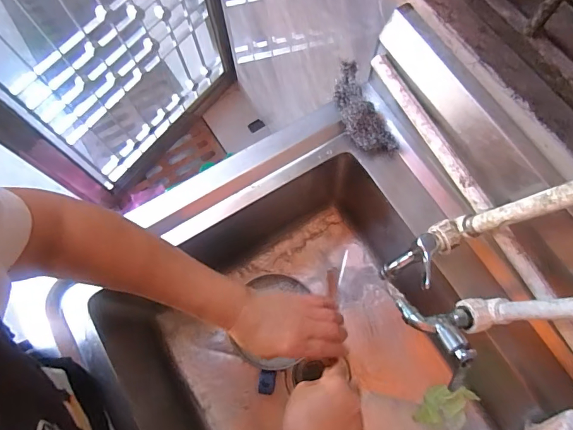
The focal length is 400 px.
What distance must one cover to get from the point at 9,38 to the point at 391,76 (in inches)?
30.11

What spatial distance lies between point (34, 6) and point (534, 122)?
0.914 metres

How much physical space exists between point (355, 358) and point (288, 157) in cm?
37.6

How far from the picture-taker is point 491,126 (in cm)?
43.2

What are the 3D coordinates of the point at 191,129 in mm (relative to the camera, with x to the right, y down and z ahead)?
(-352, -316, 1500)

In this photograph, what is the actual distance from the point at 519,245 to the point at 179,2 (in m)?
1.041

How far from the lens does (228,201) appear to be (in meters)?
0.548

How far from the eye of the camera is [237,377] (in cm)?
69.5

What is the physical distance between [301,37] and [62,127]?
0.820 meters

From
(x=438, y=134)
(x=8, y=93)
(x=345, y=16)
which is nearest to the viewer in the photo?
(x=438, y=134)

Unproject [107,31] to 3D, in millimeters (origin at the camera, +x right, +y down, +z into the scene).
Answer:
(-424, -434, 967)

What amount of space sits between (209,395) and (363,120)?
51.7 cm

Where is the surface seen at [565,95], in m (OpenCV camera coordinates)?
(0.329, -0.141, 0.452)

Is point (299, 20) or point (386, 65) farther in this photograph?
point (299, 20)

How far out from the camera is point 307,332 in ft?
1.501

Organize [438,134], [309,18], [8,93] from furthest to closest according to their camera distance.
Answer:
[309,18] > [8,93] > [438,134]

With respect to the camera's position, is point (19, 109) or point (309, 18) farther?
point (309, 18)

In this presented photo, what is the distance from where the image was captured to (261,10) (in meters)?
1.259

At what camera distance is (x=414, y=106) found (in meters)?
0.491

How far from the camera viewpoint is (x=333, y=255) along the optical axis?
29.57 inches

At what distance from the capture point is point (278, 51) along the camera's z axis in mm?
1429

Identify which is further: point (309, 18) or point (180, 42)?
point (309, 18)

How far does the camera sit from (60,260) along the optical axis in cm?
36.0
